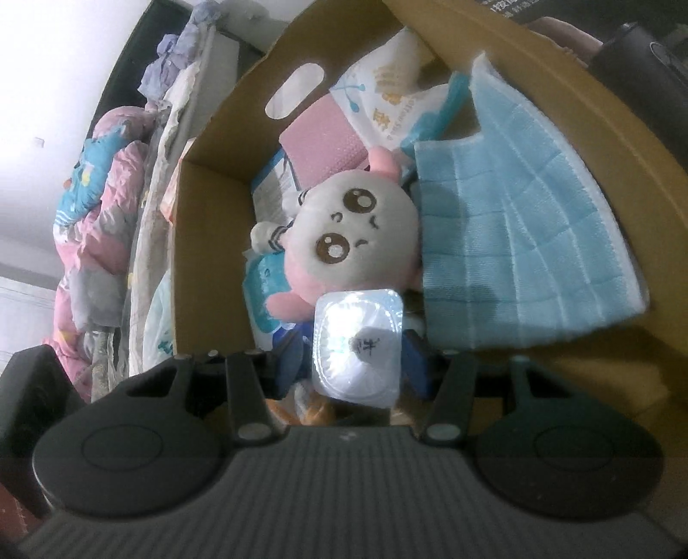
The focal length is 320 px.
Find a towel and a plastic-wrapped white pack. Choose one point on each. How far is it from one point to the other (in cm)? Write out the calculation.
Towel: at (529, 261), depth: about 14.8 cm
Plastic-wrapped white pack: at (357, 334), depth: about 12.6 cm
Difference in the image plane: about 9.6 cm
Depth difference = 14.8 - 12.6 = 2.2 cm
Distance = sqrt(difference in the image plane^2 + depth difference^2) = sqrt(9.6^2 + 2.2^2) = 9.8 cm
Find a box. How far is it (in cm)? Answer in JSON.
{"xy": [209, 212], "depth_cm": 31.6}
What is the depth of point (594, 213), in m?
0.094
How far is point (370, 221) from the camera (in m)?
0.175
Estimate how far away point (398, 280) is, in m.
0.181
